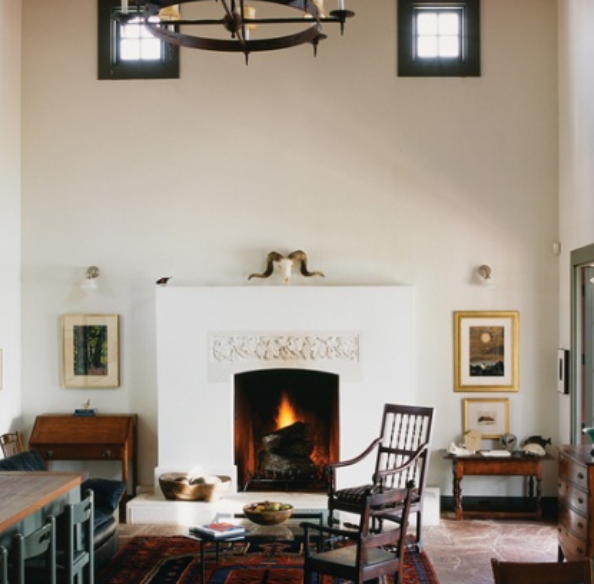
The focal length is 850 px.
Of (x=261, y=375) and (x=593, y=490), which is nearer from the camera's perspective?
(x=593, y=490)

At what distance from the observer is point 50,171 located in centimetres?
969

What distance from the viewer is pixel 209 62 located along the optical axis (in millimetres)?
9629

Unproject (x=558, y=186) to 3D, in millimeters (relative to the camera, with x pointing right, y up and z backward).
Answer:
(2872, 1155, -9268)

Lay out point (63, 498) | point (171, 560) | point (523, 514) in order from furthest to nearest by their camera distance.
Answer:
point (523, 514), point (171, 560), point (63, 498)

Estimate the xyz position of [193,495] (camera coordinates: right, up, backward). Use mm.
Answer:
(-1064, -2110, -8813)

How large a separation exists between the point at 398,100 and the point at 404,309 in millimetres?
2324

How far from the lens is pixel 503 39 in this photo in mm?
9437

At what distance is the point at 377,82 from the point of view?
9496 mm

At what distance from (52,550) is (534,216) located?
6760 millimetres

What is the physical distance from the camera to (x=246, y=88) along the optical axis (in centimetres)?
959

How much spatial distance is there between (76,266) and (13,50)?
2425 mm

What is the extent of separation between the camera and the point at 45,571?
14.4 ft

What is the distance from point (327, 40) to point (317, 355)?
3.45m

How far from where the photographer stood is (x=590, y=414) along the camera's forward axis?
320 inches

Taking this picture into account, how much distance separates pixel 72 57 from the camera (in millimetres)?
9744

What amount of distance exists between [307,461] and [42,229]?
3.91 meters

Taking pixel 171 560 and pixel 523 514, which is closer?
pixel 171 560

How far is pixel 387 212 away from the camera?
9.41 m

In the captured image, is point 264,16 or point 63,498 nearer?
point 63,498

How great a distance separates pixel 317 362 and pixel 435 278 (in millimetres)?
1611

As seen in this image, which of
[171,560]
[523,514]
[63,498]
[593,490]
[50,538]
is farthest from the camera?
[523,514]

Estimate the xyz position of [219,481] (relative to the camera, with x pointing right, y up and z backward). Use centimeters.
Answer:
(-81, -198, -890)
